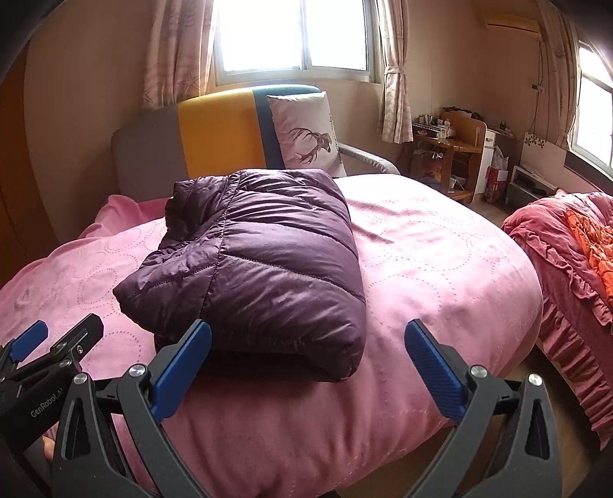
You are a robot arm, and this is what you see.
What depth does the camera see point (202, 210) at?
10.3 in.
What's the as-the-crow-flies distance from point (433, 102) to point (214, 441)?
95.6 in.
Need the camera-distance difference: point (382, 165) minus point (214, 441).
29.5 in.
